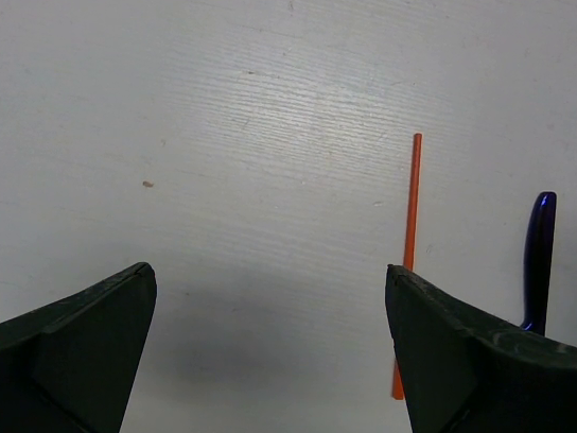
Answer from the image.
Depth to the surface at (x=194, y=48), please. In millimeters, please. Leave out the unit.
277

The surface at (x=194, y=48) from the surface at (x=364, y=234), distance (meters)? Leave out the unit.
0.169

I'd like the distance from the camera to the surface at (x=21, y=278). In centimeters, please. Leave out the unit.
27.8

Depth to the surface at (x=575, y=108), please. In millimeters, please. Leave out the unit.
295

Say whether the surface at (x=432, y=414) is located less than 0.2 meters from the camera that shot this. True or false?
true

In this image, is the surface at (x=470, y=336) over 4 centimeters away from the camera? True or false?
true

